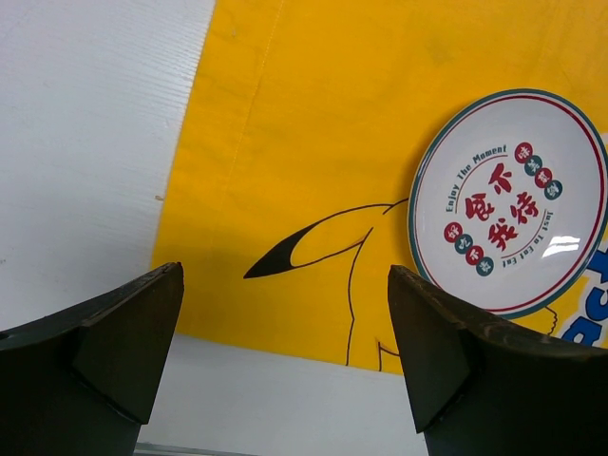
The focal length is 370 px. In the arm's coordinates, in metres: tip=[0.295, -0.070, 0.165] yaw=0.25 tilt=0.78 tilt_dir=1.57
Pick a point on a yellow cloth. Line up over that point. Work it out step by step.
Yellow cloth: at (321, 99)
Where the gripper would land: (246, 227)
Error right in the picture ≈ 0.058 m
Error up in the picture ≈ 0.099 m
Picture right, in the arm's axes = (cos(yaw), sin(yaw)) = (cos(0.25), sin(0.25)) = (0.969, 0.247)
Picture up, in the arm's axes = (-sin(yaw), cos(yaw)) = (-0.247, 0.969)
Move = error right × picture right + error up × picture up = 0.058 × (0.969, 0.247) + 0.099 × (-0.247, 0.969) = (0.032, 0.110) m
New position = tip + move = (0.295, -0.070) + (0.032, 0.110) = (0.327, 0.040) m
Length of the move = √(0.032² + 0.110²) = 0.115 m
Lined up before the move (within 0.02 m)? 0.115 ≥ 0.02, so no
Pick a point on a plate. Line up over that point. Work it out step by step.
Plate: at (507, 220)
Where the gripper would land: (246, 227)
Error right in the picture ≈ 0.236 m
Error up in the picture ≈ 0.001 m
Picture right, in the arm's axes = (cos(yaw), sin(yaw)) = (cos(0.25), sin(0.25)) = (0.969, 0.247)
Picture up, in the arm's axes = (-sin(yaw), cos(yaw)) = (-0.247, 0.969)
Move = error right × picture right + error up × picture up = 0.236 × (0.969, 0.247) + 0.001 × (-0.247, 0.969) = (0.228, 0.059) m
New position = tip + move = (0.295, -0.070) + (0.228, 0.059) = (0.523, -0.011) m
Length of the move = √(0.228² + 0.059²) = 0.236 m
Lined up before the move (within 0.02 m)? 0.236 ≥ 0.02, so no
